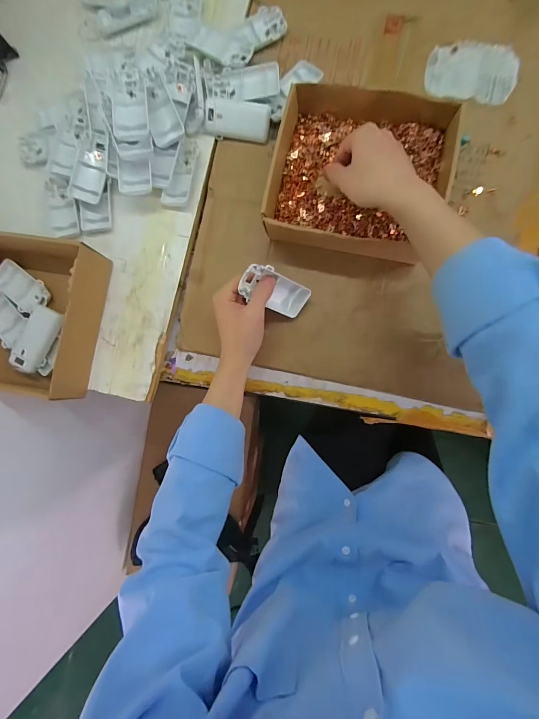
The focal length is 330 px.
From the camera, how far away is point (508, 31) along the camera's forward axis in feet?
1.45

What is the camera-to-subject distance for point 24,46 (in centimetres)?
56.9

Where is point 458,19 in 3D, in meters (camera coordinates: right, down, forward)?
(0.255, -0.459, 0.450)

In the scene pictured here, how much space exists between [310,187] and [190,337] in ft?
0.87

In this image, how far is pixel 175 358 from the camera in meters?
0.49

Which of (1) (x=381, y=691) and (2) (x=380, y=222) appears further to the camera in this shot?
(2) (x=380, y=222)

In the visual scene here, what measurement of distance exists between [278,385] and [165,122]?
0.39 m

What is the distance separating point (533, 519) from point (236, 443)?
28.7cm

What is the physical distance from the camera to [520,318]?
25.7 cm

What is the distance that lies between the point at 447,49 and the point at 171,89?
0.38 meters

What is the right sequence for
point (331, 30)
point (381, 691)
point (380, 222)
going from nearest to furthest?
point (381, 691), point (380, 222), point (331, 30)

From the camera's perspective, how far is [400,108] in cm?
41.3

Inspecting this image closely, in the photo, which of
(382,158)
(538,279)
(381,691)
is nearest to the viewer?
(381,691)

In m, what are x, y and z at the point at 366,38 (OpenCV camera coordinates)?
(0.136, -0.449, 0.467)

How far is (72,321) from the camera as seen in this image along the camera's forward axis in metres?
0.42

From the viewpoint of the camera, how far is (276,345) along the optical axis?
466 millimetres

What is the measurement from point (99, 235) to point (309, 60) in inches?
15.45

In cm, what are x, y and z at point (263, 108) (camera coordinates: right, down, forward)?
(-0.8, -34.1, 45.4)

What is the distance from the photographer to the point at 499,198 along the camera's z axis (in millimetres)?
427

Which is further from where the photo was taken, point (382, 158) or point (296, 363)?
point (296, 363)

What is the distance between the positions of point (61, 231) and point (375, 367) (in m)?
0.48

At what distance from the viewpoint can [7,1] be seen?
1.838ft

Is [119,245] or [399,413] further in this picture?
[119,245]
